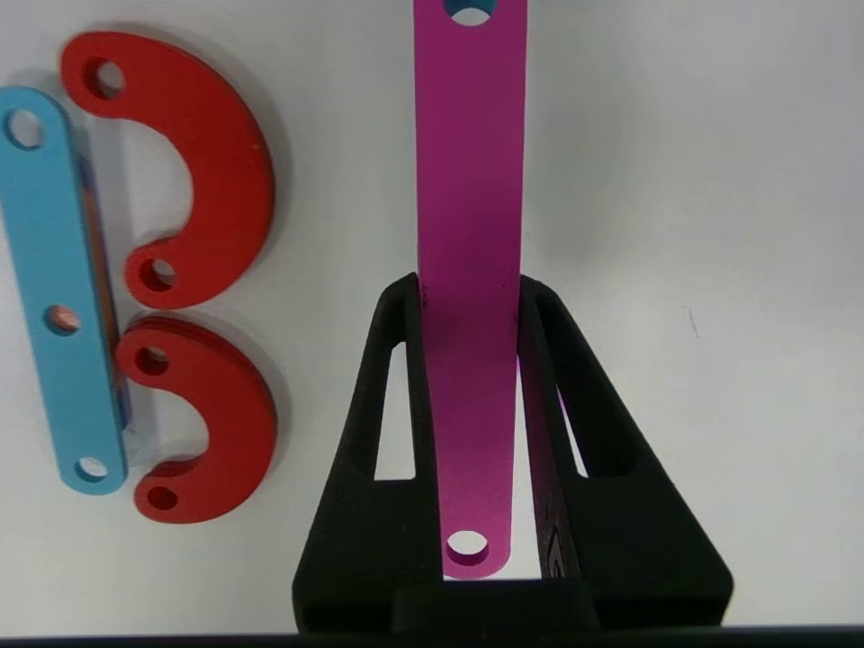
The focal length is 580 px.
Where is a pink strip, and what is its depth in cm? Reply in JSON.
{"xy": [468, 180], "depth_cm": 11.2}
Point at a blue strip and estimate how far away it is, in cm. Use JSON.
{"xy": [56, 298], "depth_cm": 15.6}
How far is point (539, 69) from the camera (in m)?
0.149
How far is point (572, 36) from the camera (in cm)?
14.6
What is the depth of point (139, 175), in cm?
15.6
